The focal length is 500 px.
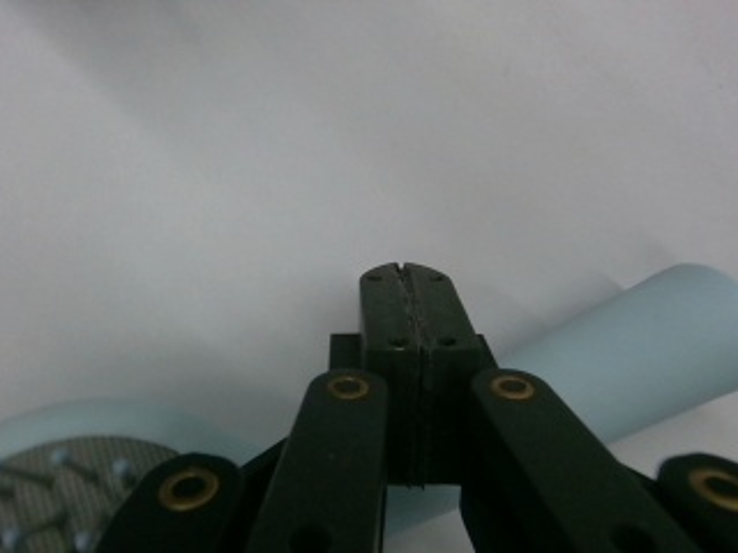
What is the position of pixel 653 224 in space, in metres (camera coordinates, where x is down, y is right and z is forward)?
(-0.015, 0.082, 0.145)

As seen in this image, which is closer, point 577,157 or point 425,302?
point 425,302

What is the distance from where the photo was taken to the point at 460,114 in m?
0.145

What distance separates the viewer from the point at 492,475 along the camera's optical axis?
2.51 inches

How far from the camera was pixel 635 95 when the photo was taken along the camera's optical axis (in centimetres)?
15.8

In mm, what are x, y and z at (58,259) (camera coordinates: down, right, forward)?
(-4, -72, 114)

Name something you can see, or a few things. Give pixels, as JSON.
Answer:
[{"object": "blue handle", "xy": [679, 335]}]

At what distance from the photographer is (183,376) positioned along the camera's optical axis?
111mm

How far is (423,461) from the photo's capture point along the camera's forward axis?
0.078 m

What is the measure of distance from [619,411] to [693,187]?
8.6 cm

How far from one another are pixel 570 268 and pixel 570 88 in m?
0.059

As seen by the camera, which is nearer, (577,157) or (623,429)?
(623,429)

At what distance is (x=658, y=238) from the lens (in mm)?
144

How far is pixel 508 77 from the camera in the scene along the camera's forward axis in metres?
0.152

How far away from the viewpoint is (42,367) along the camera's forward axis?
0.350 ft

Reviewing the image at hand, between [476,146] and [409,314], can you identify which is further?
[476,146]

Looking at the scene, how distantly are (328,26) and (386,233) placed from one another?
0.219ft
